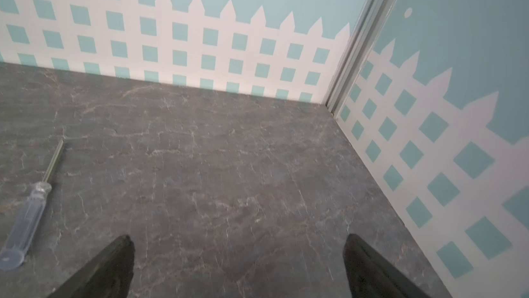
Taken left-right from the claw, the screwdriver located at (18, 240) is located 19.0 centimetres left.
Depth-wise, along the approach, the screwdriver located at (18, 240) lies in front of the fingers by 6.6 centimetres.
